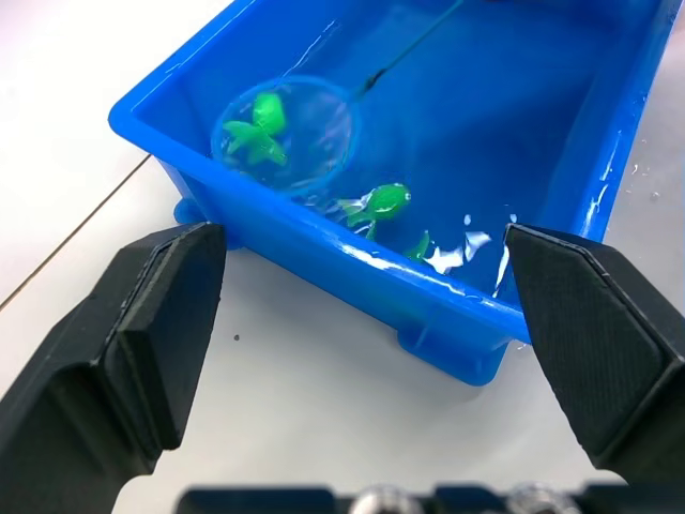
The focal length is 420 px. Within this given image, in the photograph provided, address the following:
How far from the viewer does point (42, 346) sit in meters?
0.058

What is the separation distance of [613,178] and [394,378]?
0.126 m

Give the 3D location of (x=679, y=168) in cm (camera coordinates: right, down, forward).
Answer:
(21.1, -5.5, 26.0)

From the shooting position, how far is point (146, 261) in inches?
2.71

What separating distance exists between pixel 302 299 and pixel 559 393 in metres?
0.150

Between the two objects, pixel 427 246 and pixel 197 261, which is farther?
pixel 427 246

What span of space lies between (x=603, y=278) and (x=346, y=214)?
0.159 m

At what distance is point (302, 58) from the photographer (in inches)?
10.16

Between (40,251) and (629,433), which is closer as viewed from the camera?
(629,433)

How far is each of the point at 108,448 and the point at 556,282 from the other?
3.15 inches

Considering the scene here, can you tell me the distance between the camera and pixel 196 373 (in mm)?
76

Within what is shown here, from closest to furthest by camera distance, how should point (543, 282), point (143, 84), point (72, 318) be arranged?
point (72, 318) < point (543, 282) < point (143, 84)

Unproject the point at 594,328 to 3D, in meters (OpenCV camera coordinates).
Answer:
(0.041, 0.012, 0.068)

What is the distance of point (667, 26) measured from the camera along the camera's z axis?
217 millimetres

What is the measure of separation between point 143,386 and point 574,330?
71mm

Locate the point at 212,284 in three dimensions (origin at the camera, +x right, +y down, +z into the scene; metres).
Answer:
(-0.027, 0.006, 0.086)

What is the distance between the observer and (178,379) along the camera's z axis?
6.8 cm

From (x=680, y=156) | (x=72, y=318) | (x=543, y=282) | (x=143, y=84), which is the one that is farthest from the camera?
(x=680, y=156)

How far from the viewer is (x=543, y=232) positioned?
0.086 m

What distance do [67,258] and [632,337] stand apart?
0.273 metres

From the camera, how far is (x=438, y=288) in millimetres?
139

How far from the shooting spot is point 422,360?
198 millimetres
